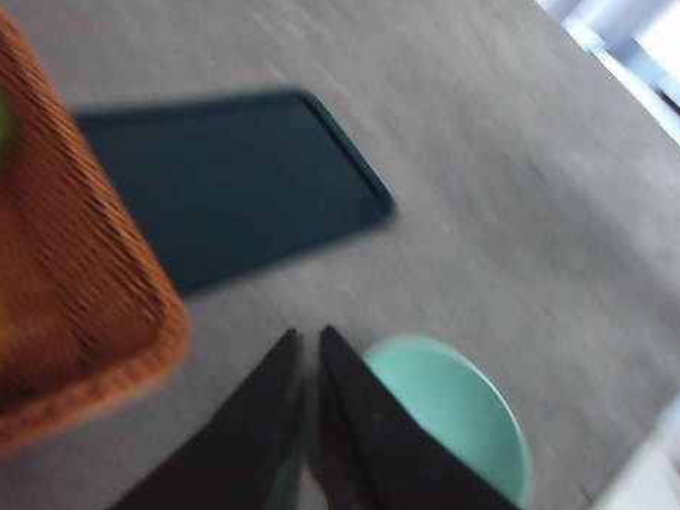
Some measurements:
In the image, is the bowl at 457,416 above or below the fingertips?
Below
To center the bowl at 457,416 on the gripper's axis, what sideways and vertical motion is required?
9 cm right, 22 cm down
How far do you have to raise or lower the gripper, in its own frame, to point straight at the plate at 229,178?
10 cm down
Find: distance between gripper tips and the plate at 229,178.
~39 cm
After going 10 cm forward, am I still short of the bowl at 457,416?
Yes
